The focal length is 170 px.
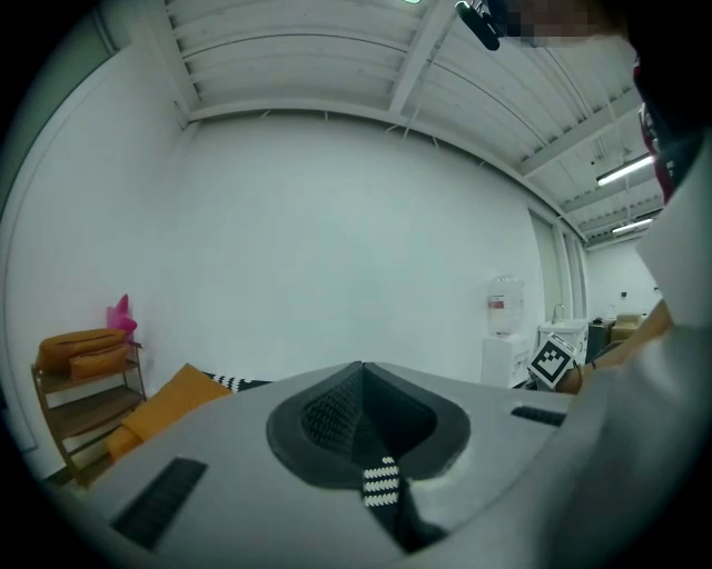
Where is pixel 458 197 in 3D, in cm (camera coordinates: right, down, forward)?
(89.0, -75.8, 126.8)

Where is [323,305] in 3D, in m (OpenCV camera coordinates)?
(-0.202, 0.130, 0.931)

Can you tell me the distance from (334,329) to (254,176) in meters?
1.16

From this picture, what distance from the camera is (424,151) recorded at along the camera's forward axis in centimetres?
127.2

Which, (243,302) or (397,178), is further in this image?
(397,178)

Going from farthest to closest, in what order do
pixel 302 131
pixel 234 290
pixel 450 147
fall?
pixel 450 147 > pixel 302 131 > pixel 234 290

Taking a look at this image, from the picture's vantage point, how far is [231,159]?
2.969 feet

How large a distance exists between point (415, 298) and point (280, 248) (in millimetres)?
888

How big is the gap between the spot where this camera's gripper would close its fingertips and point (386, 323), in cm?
91.6

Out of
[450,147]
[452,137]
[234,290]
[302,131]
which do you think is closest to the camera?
[234,290]

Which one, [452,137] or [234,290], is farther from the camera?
[452,137]

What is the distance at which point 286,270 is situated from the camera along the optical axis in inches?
35.89

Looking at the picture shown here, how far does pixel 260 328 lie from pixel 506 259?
2.10 metres

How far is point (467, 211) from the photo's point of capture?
1.27 metres

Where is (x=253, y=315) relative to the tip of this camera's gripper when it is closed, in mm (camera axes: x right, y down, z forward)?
(-601, 132, 732)

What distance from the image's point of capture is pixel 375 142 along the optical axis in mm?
1167

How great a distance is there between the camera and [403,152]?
47.67 inches

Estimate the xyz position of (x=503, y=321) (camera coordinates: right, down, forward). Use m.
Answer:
(1.085, 0.298, 1.011)

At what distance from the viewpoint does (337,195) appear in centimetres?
103.3

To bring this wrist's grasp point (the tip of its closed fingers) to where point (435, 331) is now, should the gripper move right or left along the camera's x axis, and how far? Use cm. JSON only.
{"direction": "right", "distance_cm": 51.1}

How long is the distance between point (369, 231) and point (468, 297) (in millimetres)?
895

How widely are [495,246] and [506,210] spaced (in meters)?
0.62

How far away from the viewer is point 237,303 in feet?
2.72

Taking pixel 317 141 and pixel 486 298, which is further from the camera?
pixel 486 298

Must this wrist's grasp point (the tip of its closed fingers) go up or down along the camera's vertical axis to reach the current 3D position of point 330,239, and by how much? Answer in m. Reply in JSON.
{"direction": "up", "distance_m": 0.312}

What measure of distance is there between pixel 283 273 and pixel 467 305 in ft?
4.26

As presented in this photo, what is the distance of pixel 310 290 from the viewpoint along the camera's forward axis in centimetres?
92.6
